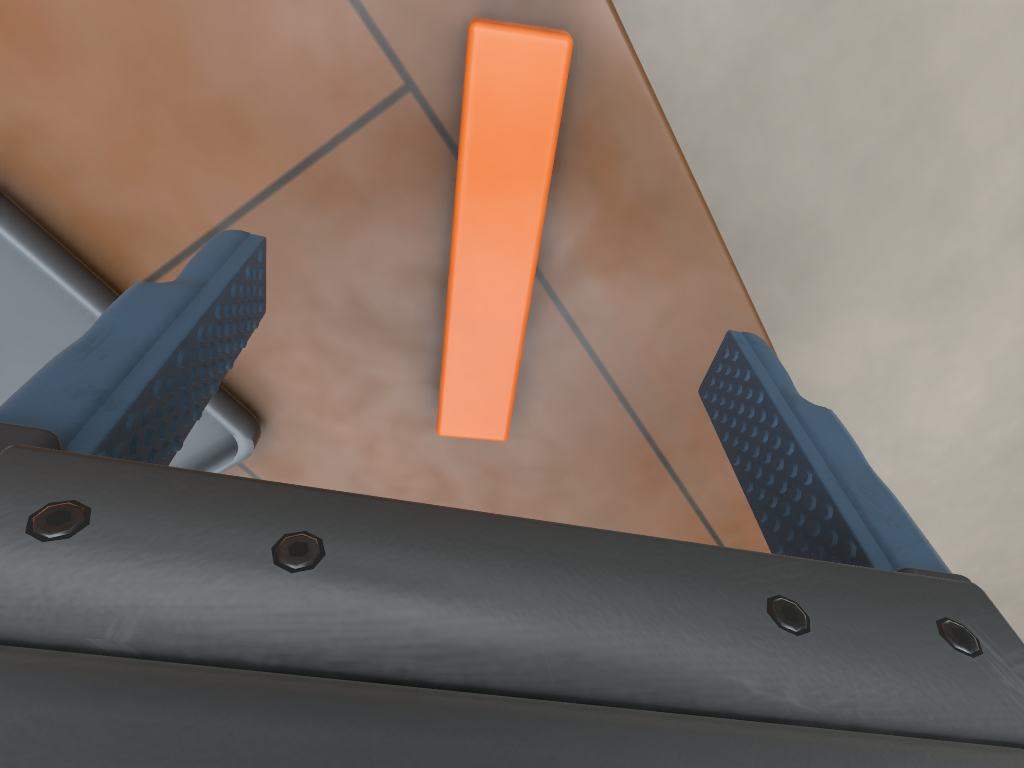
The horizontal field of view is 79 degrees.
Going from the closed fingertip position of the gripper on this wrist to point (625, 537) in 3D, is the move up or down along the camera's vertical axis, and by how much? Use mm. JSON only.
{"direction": "down", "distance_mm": 33}

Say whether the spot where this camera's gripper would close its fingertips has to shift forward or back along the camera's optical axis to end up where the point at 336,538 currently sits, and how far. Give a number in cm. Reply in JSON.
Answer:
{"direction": "back", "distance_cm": 9.2}

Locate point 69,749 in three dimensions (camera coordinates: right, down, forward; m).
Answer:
(-0.029, 0.024, 0.041)

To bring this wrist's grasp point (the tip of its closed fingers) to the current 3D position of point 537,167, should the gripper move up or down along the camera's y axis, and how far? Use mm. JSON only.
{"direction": "up", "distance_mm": 43}

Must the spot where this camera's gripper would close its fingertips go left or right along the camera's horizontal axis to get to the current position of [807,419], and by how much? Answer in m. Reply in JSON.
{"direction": "right", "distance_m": 0.062}

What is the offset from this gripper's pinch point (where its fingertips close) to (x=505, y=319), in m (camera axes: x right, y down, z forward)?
(0.001, -0.005, 0.042)

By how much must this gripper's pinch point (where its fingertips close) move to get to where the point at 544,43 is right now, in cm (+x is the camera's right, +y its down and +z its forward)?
(1.1, -6.7, -0.1)

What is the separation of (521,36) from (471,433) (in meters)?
0.125

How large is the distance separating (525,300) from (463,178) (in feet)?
0.135

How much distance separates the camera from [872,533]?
3.96 inches

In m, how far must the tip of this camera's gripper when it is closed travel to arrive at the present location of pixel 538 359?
0.068

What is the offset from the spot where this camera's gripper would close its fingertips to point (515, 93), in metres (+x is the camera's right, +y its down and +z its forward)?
(0.004, -0.058, 0.005)

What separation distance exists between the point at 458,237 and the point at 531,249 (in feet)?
0.070

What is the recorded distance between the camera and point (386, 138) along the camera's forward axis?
175 mm

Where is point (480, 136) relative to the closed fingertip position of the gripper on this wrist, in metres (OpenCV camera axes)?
(-0.006, -0.049, 0.011)

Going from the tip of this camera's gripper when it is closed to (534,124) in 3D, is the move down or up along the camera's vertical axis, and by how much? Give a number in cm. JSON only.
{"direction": "up", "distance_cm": 5.2}

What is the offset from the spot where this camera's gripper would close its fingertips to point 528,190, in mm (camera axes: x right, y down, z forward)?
(7, -38, 19)

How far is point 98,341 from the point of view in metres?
0.095

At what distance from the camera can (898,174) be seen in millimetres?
1045

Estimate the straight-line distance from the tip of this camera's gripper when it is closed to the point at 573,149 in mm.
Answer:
61
